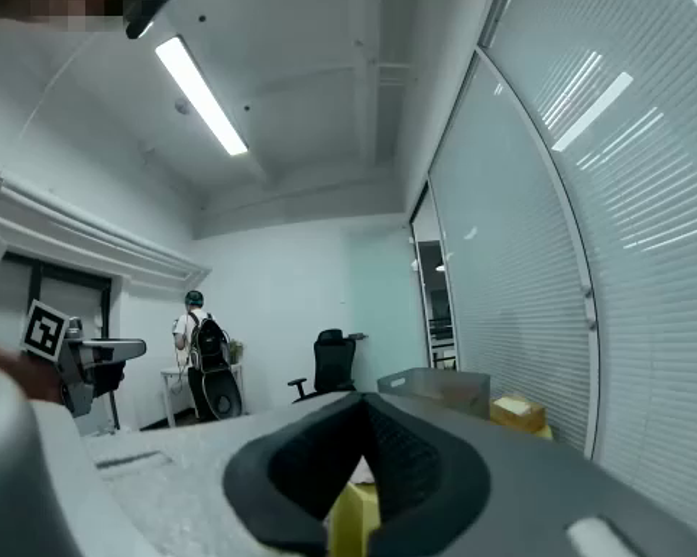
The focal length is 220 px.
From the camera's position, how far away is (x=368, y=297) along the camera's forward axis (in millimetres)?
2667

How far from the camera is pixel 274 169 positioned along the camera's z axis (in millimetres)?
3233

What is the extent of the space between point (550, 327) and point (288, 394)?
2.79 meters

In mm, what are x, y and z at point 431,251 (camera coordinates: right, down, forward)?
(1219, -410, 3073)

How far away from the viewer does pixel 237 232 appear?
3109 millimetres

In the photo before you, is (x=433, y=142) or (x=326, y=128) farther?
(x=326, y=128)

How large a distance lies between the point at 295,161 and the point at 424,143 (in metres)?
2.13

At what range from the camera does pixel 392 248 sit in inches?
108.53

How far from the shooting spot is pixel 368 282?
8.867 ft

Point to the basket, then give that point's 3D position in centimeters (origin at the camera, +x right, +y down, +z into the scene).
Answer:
(433, 382), at (35.5, 44.3, 83.5)

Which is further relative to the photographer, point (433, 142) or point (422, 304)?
point (422, 304)

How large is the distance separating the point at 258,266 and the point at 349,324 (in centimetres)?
148.2

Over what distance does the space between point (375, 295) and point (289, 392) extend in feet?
5.41

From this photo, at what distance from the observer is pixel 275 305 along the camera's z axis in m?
2.80

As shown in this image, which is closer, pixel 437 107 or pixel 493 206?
pixel 493 206

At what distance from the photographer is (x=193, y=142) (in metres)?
2.32

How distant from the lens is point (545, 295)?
66.3cm

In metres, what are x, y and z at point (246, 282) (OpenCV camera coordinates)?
(-1.413, 0.056, 2.913)
